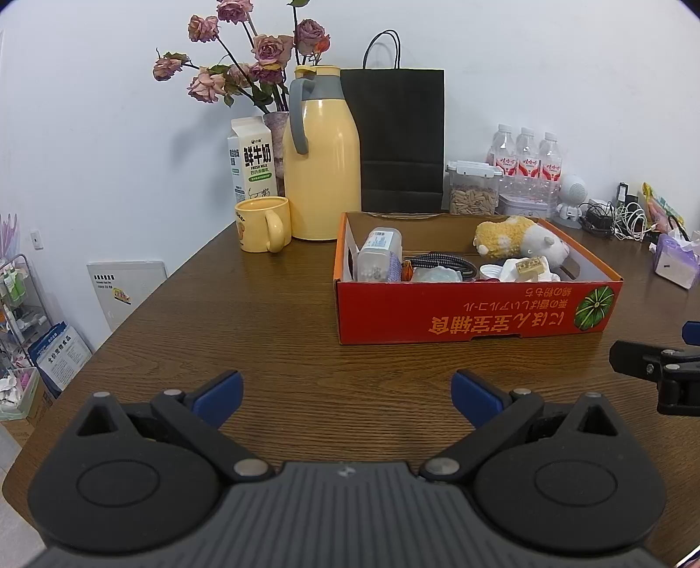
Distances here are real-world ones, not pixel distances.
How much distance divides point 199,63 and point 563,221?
3.330ft

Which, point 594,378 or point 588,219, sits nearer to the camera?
point 594,378

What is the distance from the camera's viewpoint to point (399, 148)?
0.61m

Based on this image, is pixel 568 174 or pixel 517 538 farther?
pixel 568 174

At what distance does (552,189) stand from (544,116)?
18.7cm

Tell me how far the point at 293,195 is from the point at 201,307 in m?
0.26

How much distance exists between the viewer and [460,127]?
2.172 feet

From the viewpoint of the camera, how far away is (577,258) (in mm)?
362

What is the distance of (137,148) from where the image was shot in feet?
2.46

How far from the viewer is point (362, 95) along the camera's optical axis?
57.4 centimetres

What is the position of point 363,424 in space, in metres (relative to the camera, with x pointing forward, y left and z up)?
(0.234, -0.012, -0.101)

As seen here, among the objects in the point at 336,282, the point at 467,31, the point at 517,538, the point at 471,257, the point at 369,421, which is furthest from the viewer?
the point at 467,31

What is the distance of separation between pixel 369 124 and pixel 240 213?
31.7 cm

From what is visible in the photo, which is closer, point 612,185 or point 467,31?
point 467,31

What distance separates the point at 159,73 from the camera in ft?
1.56

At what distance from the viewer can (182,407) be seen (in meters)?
0.08

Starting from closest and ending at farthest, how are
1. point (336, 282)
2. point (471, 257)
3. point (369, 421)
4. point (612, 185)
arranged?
point (369, 421), point (336, 282), point (471, 257), point (612, 185)

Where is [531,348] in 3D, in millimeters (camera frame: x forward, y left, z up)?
(298, -191, -58)

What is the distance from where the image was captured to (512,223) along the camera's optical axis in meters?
0.42

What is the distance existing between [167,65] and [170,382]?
620mm

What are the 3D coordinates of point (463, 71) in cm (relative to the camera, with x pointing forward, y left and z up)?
(59.1, -26.7, 50.8)

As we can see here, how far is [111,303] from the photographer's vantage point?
103.1 cm

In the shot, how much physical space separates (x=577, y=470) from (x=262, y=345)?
30.7 cm
